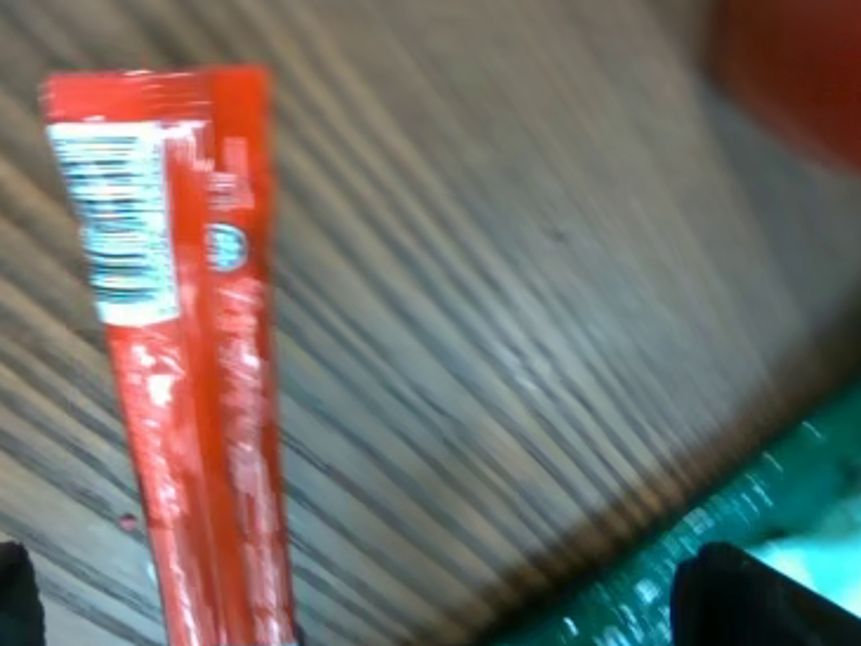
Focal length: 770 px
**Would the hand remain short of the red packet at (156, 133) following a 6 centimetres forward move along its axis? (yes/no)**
no

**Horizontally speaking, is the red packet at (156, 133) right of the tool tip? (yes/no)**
no

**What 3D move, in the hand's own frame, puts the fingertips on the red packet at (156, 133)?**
left 3.2 centimetres, up 4.6 centimetres and forward 4.8 centimetres

